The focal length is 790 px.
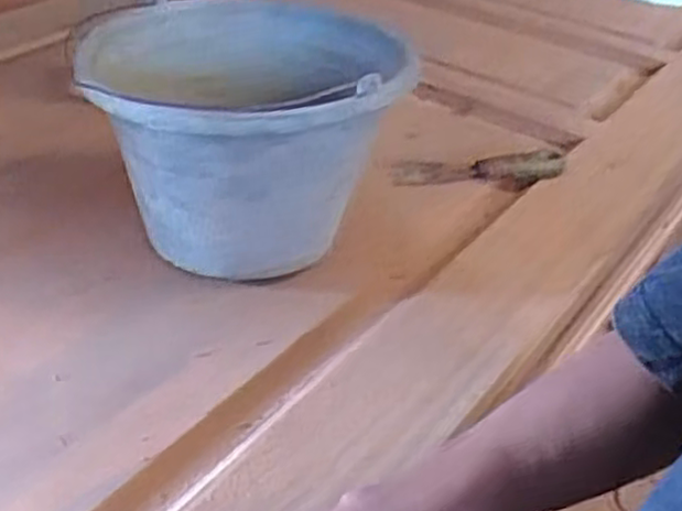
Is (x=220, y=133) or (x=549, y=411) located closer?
(x=549, y=411)

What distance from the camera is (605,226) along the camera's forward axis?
787 millimetres

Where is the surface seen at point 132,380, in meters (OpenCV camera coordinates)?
(-0.146, 0.087, 0.533)

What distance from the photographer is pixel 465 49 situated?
3.609ft

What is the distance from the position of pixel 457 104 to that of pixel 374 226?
12.17 inches

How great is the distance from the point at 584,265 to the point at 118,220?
0.411m

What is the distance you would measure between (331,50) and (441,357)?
29.5 centimetres

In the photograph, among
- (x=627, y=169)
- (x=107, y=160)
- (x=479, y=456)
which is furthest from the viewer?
(x=627, y=169)

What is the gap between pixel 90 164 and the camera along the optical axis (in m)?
0.761

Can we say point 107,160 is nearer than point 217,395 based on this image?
No

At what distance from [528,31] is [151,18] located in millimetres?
670

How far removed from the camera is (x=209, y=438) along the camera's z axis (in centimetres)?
50.4

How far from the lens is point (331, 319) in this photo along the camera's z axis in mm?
621

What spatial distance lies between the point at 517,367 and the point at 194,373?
232 millimetres

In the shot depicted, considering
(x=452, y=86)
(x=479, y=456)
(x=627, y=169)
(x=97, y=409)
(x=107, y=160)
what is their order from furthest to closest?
(x=452, y=86)
(x=627, y=169)
(x=107, y=160)
(x=97, y=409)
(x=479, y=456)

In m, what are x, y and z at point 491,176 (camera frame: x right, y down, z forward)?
(0.144, -0.074, 0.826)

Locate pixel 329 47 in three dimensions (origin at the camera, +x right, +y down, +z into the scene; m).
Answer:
(-0.013, -0.177, 0.717)

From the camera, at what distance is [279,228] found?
60.4 centimetres

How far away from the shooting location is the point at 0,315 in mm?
565

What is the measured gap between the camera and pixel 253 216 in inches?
23.13

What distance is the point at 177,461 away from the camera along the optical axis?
0.481 meters

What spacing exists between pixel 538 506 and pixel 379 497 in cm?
9.2

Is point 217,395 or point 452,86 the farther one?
point 452,86
